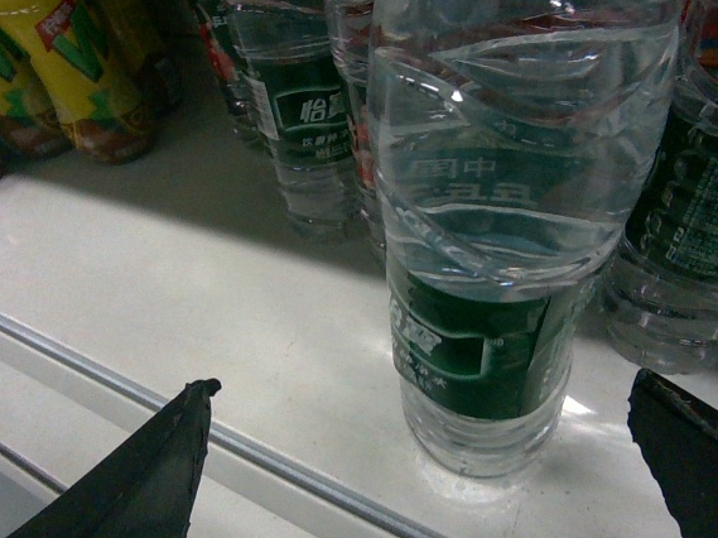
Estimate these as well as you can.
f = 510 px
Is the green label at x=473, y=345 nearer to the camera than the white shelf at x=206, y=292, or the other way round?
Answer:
green label
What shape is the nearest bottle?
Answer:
It is roughly cylindrical, with a curved, sculpted body.
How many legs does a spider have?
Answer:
A spider has eight legs.
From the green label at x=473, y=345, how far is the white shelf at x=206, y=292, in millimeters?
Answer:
215
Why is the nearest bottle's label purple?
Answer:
It isn't purple; it's green.
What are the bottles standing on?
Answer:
They are standing on a smooth, whitish shelf-like surface.
